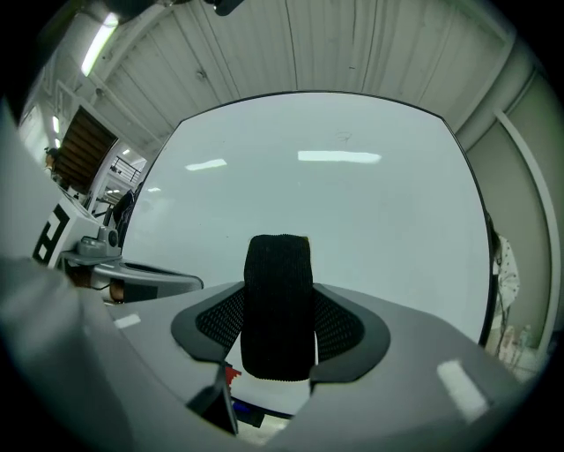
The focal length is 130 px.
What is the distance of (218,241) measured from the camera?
244 millimetres

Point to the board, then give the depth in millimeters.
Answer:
(352,221), 203 millimeters

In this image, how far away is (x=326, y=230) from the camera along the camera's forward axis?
0.209m

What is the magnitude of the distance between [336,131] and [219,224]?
0.327 m

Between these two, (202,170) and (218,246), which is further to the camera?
(202,170)

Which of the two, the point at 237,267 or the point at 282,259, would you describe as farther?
the point at 237,267

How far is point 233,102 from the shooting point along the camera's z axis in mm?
379

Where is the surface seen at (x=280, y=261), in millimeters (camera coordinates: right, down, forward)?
(-1, 28, 97)

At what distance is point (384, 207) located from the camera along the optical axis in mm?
196

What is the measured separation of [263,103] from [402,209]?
47.4cm

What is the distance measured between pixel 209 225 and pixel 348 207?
0.269 meters

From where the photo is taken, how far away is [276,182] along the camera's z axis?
0.250 m

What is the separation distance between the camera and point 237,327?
3.05 inches

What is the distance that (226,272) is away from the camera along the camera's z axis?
0.738 ft

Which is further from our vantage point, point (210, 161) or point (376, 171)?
point (210, 161)

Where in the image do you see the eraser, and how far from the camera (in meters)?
[278,264], 0.096 meters

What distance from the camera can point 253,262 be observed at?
0.102 m

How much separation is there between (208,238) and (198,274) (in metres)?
0.075

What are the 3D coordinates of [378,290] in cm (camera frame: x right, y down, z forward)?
(14.8, 10.3, 16.7)
